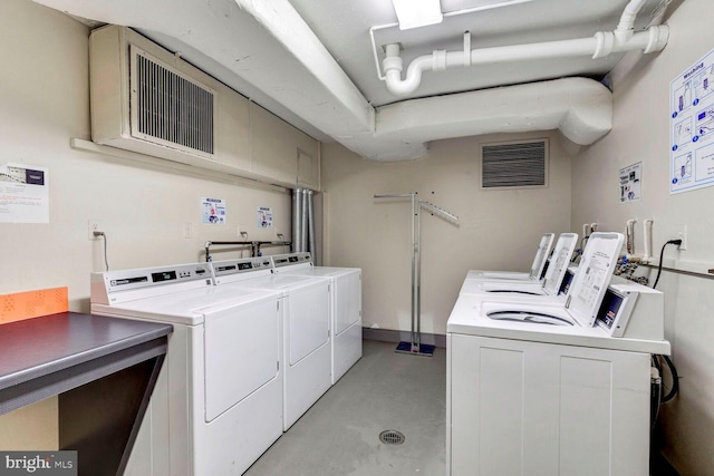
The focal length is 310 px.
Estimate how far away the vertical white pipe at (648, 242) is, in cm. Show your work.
Edge pixels: (648, 218), (648, 261)
Physical size: about 24.1 cm
Apparent size = 261 - 218 = 43 px
Depth = focal length * physical size / apparent size = 310 * 24.1 / 43 = 173.7 cm
